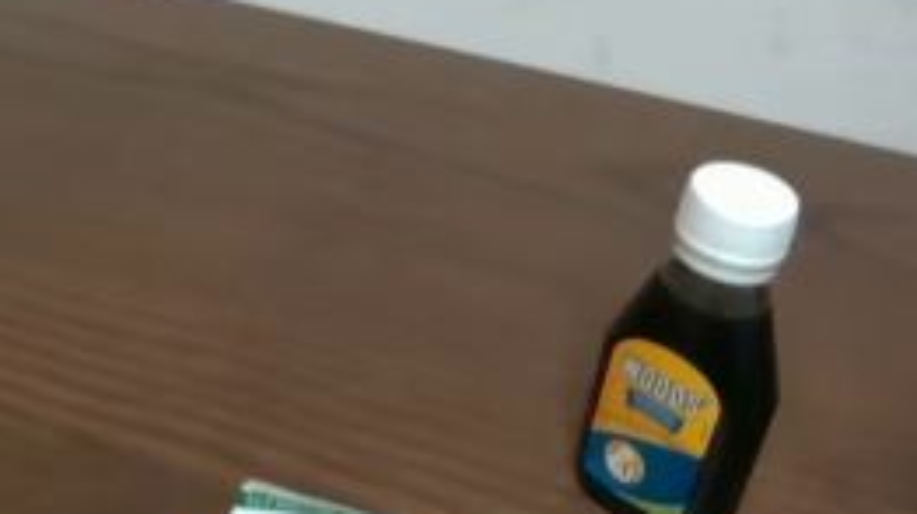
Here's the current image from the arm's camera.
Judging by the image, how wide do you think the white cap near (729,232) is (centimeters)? 3.0 centimeters or so.
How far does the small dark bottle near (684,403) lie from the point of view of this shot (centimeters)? Roughly 31.5 centimeters from the viewpoint.
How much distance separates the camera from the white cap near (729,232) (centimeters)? Roughly 29.0 centimeters from the viewpoint.
